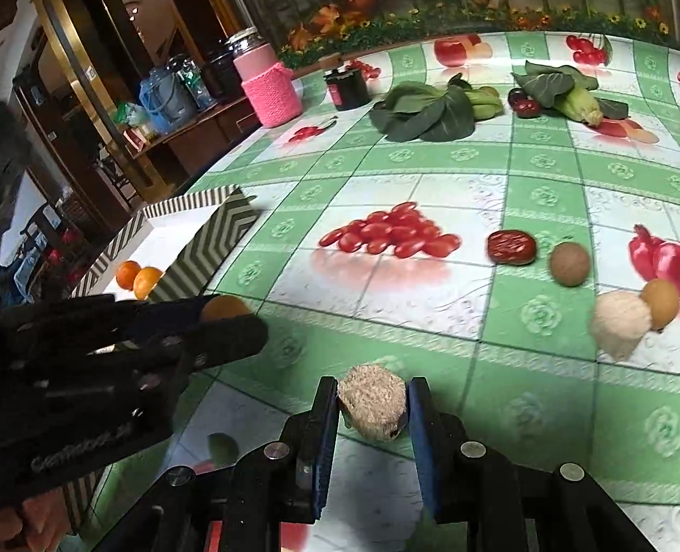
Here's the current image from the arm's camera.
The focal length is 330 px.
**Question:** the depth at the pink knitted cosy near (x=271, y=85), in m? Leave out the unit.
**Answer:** 0.467

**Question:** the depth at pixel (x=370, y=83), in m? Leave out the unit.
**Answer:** 0.490

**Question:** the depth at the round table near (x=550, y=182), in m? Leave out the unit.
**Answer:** 0.195

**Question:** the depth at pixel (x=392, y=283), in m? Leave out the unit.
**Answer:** 0.182

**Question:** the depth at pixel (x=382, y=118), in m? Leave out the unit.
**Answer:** 0.331

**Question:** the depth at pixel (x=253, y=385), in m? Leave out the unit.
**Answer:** 0.169

